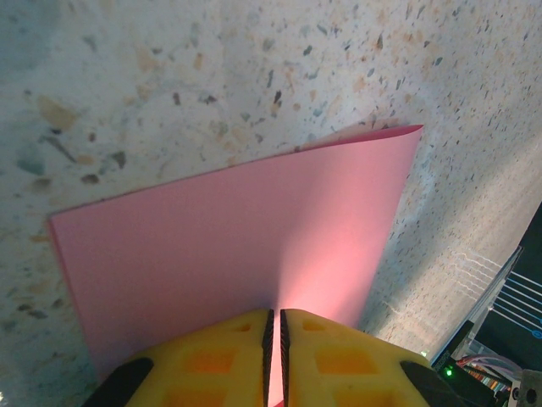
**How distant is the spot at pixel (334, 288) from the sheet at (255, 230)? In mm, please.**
54 mm

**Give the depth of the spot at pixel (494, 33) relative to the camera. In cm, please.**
11.7 cm

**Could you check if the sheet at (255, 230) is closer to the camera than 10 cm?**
yes

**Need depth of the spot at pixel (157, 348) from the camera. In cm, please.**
6.7 cm

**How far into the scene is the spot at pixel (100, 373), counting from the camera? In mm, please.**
61 mm

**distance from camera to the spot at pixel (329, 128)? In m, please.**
0.076 m

